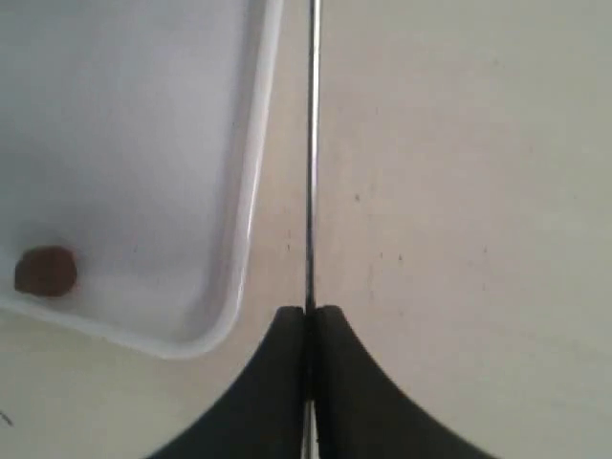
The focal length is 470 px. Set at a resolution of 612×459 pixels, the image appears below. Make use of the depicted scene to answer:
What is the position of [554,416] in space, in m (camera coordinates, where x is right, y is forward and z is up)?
(0.077, 0.147, -0.064)

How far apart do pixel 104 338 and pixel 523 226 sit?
0.575ft

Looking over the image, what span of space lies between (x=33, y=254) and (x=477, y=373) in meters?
0.19

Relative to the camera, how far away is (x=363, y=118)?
0.564 ft

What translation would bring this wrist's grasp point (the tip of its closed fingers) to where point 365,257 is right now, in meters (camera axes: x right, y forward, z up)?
(0.021, 0.050, 0.017)

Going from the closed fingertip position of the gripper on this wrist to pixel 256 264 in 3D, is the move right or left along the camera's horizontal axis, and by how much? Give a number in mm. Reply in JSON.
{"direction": "left", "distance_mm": 20}

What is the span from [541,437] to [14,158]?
0.25 meters

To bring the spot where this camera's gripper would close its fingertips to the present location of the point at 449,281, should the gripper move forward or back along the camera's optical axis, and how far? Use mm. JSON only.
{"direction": "forward", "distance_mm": 40}

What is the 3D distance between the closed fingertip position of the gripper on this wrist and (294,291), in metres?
0.06

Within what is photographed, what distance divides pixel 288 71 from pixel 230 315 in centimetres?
9.6

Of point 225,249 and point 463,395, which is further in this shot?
point 225,249

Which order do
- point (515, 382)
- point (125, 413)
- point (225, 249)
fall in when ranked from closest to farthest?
point (515, 382)
point (225, 249)
point (125, 413)

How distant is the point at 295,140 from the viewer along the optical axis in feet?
0.59

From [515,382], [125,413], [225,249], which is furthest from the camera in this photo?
[125,413]

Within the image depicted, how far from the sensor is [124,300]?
21.0 centimetres

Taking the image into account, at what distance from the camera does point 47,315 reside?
220mm

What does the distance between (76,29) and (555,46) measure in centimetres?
20.2

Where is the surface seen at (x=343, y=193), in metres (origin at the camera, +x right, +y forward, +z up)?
(0.015, 0.174, 0.006)

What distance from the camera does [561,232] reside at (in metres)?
0.15

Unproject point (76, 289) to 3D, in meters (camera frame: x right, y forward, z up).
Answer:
(-0.105, 0.219, -0.036)

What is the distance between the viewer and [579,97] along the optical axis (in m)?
0.15

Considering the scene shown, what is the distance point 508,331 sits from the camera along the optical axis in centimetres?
15.3

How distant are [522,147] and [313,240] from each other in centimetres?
7.8

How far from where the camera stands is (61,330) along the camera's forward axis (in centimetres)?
22.5

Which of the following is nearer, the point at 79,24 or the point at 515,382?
the point at 515,382

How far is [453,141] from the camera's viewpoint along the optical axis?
16.0 cm
